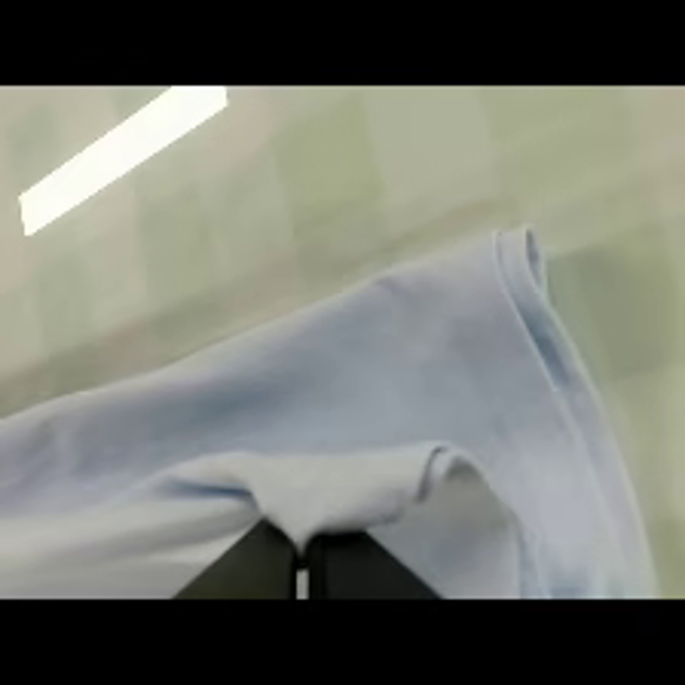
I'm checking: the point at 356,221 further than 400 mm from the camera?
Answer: Nope
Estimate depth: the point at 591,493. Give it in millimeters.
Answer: 198 mm
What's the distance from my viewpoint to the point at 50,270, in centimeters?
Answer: 35 cm
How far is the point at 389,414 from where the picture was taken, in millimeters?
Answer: 224 mm
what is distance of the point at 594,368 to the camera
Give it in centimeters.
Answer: 20 cm
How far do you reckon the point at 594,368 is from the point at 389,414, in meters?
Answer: 0.06 m
